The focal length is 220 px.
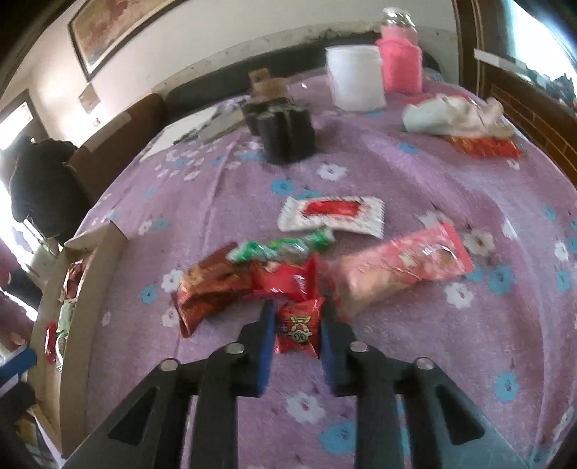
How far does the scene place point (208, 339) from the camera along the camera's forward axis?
131 mm

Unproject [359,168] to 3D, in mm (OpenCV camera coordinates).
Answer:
(59, -74, 189)

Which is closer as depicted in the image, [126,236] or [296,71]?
[126,236]

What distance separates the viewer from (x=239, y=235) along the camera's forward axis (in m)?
0.178

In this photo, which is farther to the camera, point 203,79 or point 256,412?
point 203,79

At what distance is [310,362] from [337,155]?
0.186 m

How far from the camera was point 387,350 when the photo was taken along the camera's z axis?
0.103m

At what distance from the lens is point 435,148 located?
0.177 metres

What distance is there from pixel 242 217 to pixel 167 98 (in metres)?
1.675

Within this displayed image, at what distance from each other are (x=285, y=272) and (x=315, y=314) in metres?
0.033

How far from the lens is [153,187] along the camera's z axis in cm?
29.4

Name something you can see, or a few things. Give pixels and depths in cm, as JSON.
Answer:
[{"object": "brown packet", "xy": [207, 285], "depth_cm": 12.8}, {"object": "small red snack packet", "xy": [299, 329], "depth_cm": 10.6}]

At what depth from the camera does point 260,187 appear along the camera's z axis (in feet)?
0.678

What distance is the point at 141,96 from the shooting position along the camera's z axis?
1.227 m

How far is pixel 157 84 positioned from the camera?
3.818 ft

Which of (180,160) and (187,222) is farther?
(180,160)

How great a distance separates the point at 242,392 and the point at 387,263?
0.095m

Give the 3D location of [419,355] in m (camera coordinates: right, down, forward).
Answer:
(0.068, 0.058, 0.096)
